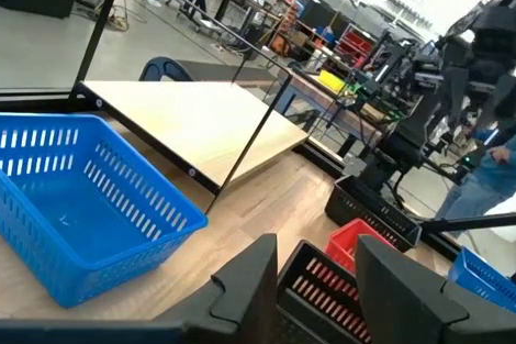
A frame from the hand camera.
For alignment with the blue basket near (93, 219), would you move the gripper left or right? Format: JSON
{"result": "left"}
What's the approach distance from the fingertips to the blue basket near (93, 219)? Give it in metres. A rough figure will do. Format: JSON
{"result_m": 0.18}
